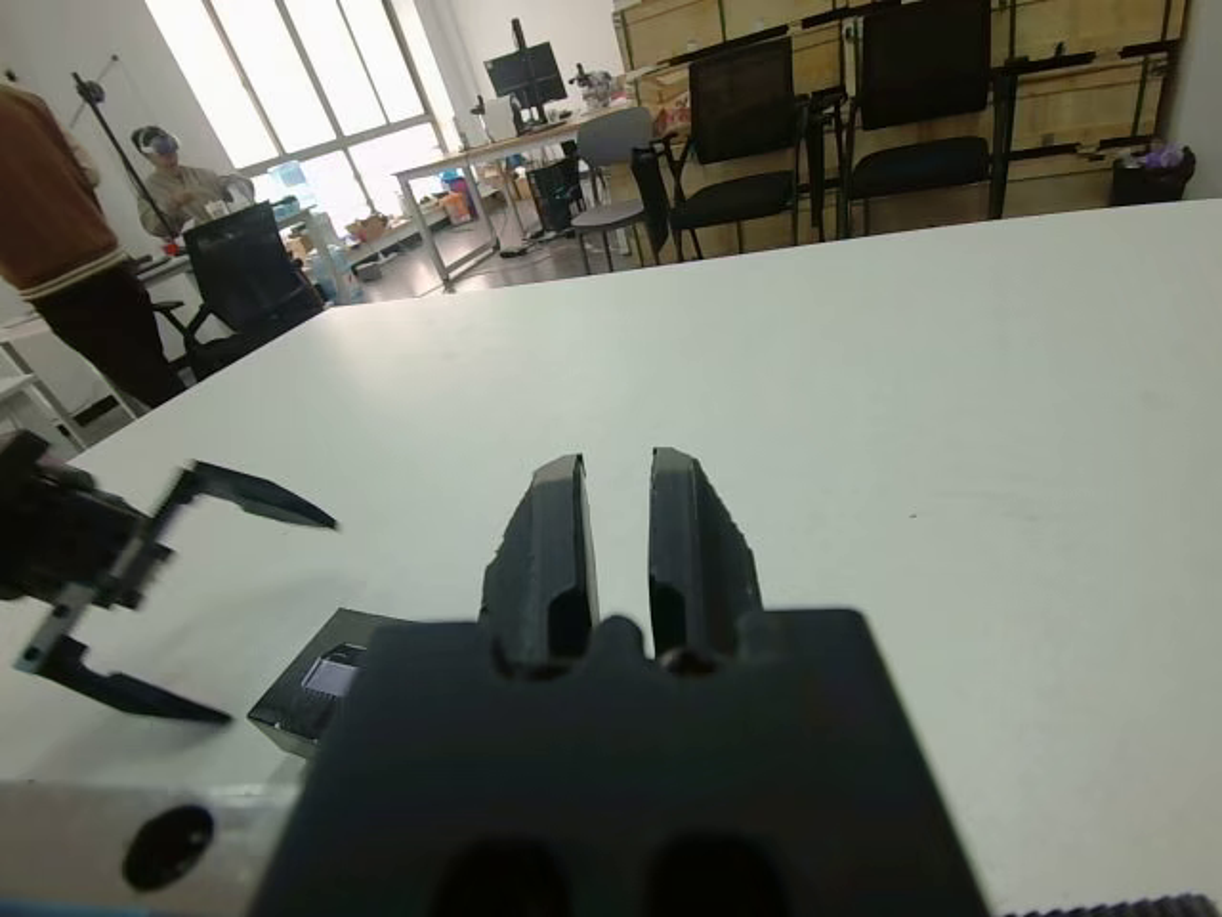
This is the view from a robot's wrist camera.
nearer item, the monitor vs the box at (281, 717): The box
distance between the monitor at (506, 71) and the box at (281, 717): 13.9 ft
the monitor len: 1.4 ft
